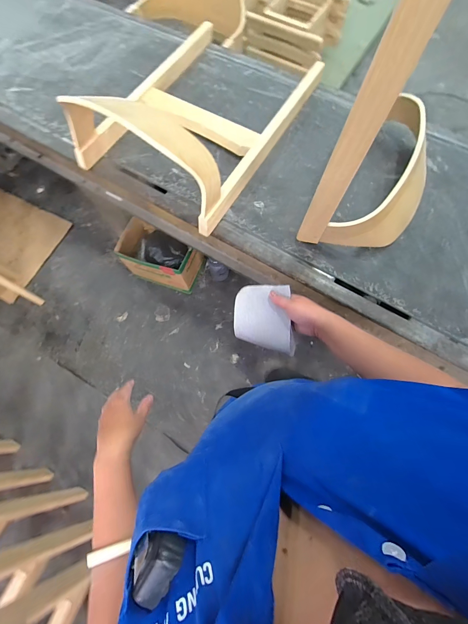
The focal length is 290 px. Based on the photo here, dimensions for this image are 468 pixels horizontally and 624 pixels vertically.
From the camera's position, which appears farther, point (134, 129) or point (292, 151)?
point (292, 151)

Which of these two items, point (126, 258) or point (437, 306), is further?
point (126, 258)

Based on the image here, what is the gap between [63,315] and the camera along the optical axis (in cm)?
157.7

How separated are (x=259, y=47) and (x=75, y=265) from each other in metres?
1.745

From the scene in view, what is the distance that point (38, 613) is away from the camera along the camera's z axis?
86.8cm

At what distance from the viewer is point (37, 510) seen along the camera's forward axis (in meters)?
1.103

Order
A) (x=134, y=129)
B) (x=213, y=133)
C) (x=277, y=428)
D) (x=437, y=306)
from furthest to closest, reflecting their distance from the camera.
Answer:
(x=213, y=133)
(x=437, y=306)
(x=134, y=129)
(x=277, y=428)

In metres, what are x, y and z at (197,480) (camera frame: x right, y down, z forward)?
(-0.035, 0.163, 0.279)

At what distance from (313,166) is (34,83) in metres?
1.118

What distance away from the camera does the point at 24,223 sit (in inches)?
67.45

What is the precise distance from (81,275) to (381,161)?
1.557 m

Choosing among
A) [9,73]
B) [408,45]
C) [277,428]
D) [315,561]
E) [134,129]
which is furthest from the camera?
[9,73]

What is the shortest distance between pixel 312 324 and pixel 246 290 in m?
0.149

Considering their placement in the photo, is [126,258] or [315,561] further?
[126,258]

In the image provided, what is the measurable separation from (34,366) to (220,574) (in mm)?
1625

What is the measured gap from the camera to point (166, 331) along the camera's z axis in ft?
4.996

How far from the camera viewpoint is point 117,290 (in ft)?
5.340

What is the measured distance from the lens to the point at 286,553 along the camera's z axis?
0.703ft

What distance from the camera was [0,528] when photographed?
3.270ft

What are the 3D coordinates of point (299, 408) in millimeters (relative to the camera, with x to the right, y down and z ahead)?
(69, 101, 303)

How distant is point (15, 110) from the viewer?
107.3 cm

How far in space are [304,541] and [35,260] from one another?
190.6 cm

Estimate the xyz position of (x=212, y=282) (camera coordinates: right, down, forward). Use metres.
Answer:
(-0.116, -0.162, 1.571)
